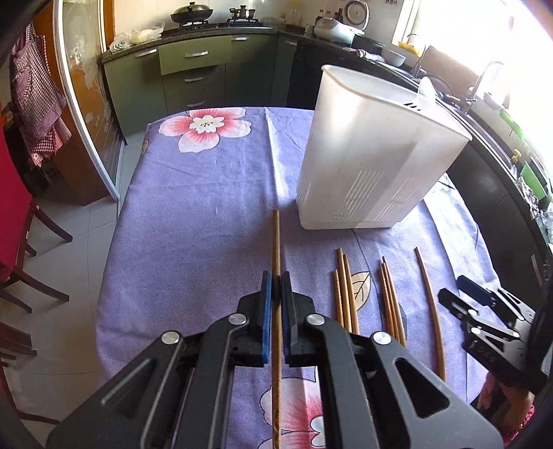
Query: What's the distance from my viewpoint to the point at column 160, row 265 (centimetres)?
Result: 18.8
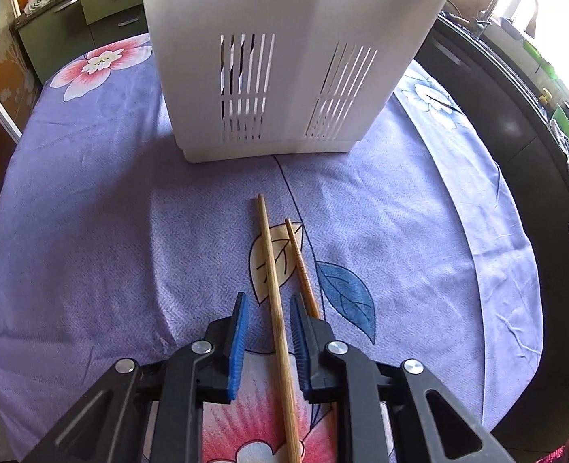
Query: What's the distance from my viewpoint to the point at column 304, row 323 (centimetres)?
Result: 9.3
